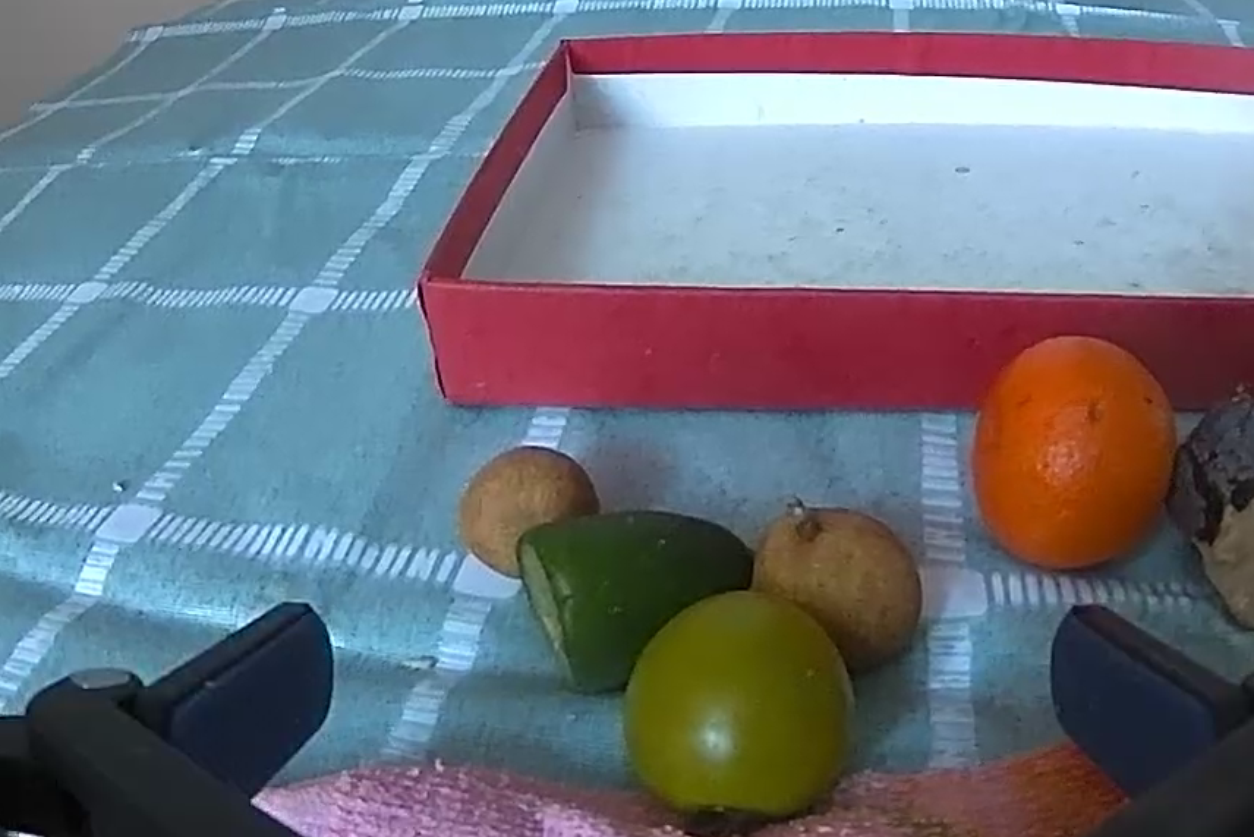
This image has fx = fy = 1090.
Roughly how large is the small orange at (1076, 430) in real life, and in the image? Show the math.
True size ≈ 4.3 cm
Edge pixels: (1052, 567), (1093, 339)
Size in pixels = sqrt((1093 - 1052)^2 + (567 - 339)^2) = 232 px
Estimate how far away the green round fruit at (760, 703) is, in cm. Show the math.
True size ≈ 3.3 cm
Edge pixels: (626, 744), (846, 677)
Size in pixels = sqrt((846 - 626)^2 + (744 - 677)^2) = 230 px
Depth = focal length * true size / size in pixels = 1090 * 3.3 / 230 = 15.6 cm
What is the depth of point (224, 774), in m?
0.104
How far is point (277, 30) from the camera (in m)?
0.582
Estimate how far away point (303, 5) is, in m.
0.631
